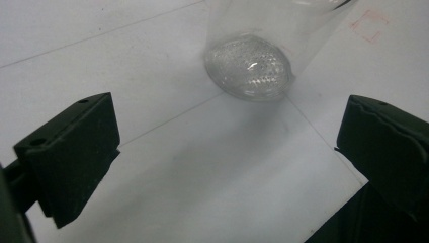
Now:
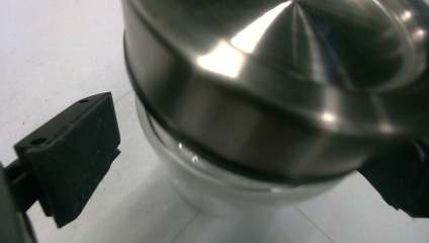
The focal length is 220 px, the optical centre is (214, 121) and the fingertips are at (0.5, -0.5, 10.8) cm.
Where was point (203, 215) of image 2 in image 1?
[227, 95]
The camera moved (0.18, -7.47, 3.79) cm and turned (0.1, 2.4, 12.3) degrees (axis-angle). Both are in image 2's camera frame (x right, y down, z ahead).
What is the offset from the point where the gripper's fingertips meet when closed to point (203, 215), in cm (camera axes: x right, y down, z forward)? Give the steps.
Match in image 1: (227, 95)
Lens distortion: small
Without the rotation = (227, 95) rotated by (-0.1, -2.4, -12.3) degrees = (212, 94)
Shift in y = 94 - 215 = -121 px
Pixels from centre = 94 - 121 = -27 px
Depth = (focal length * move down - pixels from centre * move ahead) / shift = (220 * (-7.47) - (-27) * 3.79) / (-121) = (-1643.4 - (-102.33)) / (-121) = -1541.07 / (-121) = 12.7 cm
Right of the camera = (x - centre x) * depth / focal length = (203 - 214) * 12.7 / 220 = -0.6 cm
Down from the camera = (y - centre y) * depth / focal length = (215 - 121) * 12.7 / 220 = 5.4 cm
From the fingertips = (right, down, depth) - fingertips = (-0.6, 5.4, 12.7) - (0.5, -0.5, 10.8) = (-1.1, 5.9, 1.9) cm
If I closed now, would that point be between the fingertips? no
